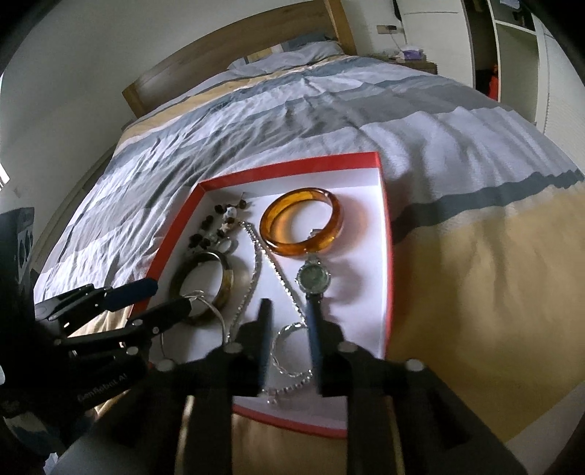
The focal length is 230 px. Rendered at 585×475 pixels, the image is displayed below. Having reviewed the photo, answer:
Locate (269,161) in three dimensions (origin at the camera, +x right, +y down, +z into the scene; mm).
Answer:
(-26, -110, 279)

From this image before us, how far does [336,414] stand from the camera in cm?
10.4

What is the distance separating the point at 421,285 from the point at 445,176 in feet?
0.388

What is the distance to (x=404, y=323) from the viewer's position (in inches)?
4.66

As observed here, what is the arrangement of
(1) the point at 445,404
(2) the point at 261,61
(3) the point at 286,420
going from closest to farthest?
(1) the point at 445,404, (3) the point at 286,420, (2) the point at 261,61

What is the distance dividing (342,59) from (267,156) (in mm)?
1054

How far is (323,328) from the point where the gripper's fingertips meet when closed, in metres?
0.038

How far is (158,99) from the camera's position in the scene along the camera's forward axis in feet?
4.275

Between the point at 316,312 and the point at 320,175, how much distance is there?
14.2cm

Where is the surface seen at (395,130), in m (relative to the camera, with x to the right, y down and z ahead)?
(0.140, -0.152, 0.243)

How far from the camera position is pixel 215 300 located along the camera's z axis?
0.174 metres

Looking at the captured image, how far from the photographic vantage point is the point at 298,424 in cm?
8.5

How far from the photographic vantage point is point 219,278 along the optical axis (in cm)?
19.7

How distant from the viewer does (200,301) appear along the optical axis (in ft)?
0.600

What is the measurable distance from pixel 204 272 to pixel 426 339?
0.196 metres

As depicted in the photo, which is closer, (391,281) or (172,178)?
(391,281)

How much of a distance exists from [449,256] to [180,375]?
16.7cm

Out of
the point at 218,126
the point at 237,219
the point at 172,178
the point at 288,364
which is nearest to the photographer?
the point at 288,364

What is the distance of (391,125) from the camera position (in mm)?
253

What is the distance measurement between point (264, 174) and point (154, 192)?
11.30 inches

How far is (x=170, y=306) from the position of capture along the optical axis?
5.58 inches

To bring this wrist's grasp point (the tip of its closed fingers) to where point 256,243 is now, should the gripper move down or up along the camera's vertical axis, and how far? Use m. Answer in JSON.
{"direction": "up", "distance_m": 0.039}

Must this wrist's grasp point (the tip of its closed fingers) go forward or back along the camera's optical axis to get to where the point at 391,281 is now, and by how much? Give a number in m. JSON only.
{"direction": "back", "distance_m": 0.022}

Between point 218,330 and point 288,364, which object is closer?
point 288,364

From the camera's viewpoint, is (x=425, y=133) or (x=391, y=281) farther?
(x=425, y=133)

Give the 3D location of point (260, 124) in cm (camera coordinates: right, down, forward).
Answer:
(-5.8, -24.4, 40.4)

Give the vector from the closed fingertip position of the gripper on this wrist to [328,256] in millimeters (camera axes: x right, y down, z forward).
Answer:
(30, -28, 43)
